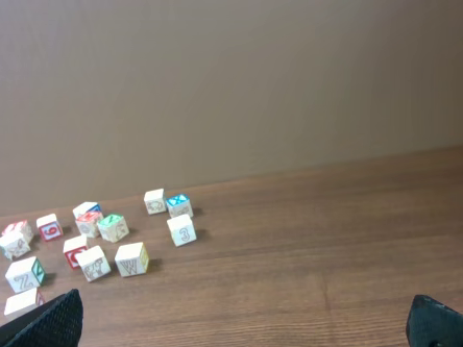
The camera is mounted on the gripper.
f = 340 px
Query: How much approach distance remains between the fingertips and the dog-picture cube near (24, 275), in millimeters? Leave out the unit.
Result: 263
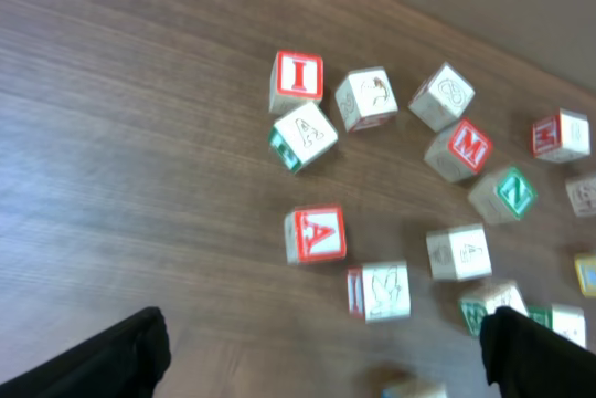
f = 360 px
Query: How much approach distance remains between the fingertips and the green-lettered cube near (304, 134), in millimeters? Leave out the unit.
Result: 142
